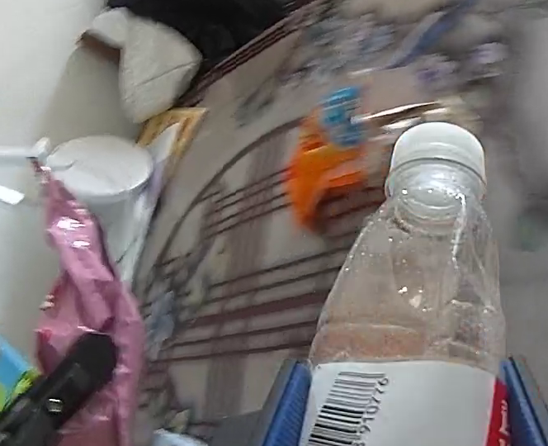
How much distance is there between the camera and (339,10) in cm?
60.1

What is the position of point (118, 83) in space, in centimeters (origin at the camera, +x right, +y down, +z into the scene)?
(-32.2, -27.3, 96.3)

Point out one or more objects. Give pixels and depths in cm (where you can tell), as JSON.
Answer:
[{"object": "clear plastic bottle", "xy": [400, 402]}, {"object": "orange snack bag", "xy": [326, 171], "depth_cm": 40.7}]

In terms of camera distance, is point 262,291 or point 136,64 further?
point 136,64

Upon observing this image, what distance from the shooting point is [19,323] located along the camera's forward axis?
72.6 centimetres

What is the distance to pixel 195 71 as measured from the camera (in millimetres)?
837

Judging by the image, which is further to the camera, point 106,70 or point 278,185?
point 106,70

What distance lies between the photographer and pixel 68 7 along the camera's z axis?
90.8 cm

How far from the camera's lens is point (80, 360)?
0.607ft

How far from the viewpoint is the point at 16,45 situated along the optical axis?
0.817 metres

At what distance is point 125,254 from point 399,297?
0.638 metres

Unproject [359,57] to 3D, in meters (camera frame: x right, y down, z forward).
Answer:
(0.084, -0.175, 0.511)

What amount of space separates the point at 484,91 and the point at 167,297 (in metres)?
0.406

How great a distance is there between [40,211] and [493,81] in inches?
25.47

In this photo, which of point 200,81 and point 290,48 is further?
point 200,81

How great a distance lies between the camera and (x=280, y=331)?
40.9 centimetres

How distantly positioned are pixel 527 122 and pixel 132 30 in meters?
0.744

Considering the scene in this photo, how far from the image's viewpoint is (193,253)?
1.895 feet
